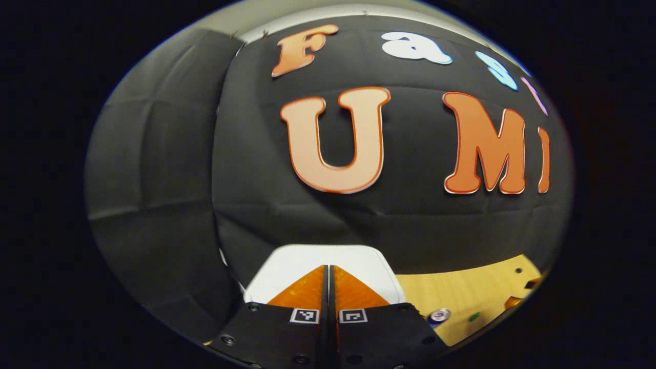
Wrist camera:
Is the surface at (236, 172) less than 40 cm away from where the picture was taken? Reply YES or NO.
NO
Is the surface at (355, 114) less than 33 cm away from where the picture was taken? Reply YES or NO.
NO
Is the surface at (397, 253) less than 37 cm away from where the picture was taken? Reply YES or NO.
NO
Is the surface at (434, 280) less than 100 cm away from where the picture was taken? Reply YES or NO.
YES
